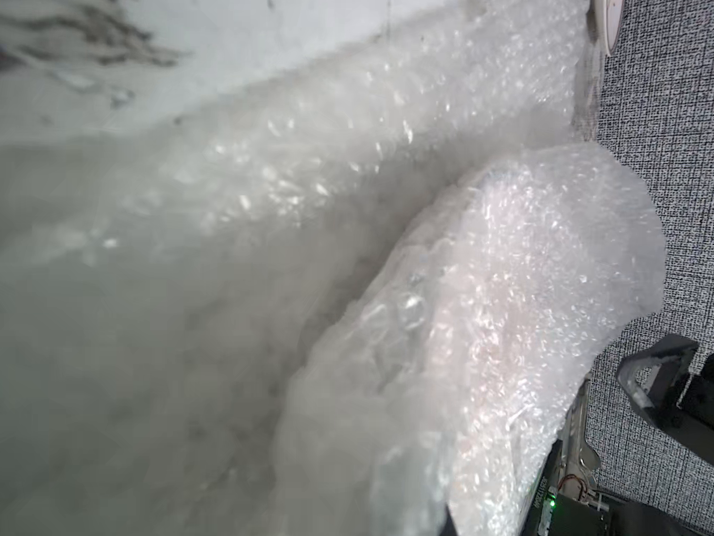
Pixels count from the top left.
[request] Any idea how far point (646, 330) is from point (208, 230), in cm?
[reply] 69.4 cm
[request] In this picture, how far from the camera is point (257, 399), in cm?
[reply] 8.3 cm
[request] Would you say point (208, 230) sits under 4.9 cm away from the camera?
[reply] nope
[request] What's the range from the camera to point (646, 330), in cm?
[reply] 53.4 cm
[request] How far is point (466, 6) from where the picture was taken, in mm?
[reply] 126 mm
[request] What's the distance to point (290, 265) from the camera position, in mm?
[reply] 83 mm
